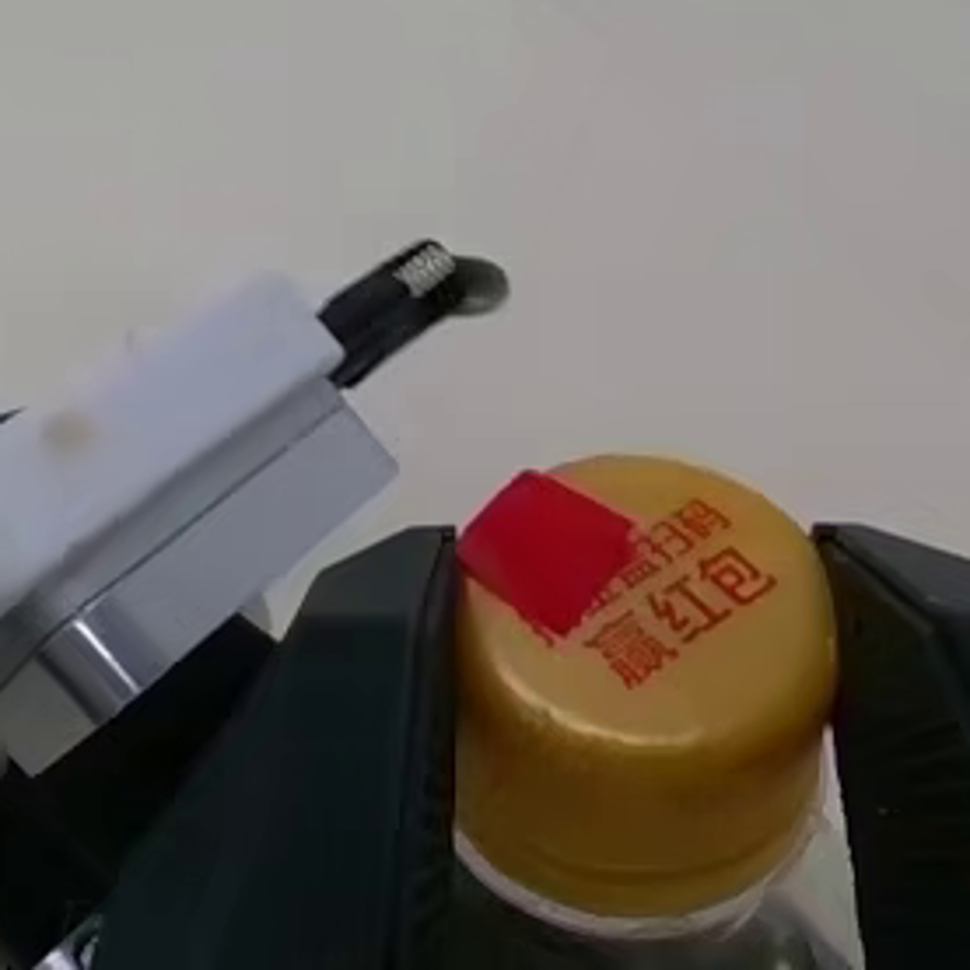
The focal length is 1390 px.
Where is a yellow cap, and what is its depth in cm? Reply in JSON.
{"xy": [639, 751], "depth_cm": 8.7}
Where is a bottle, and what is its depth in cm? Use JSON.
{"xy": [702, 838], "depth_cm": 9.1}
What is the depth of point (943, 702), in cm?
7.4
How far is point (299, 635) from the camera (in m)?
0.079
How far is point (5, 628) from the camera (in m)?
0.132
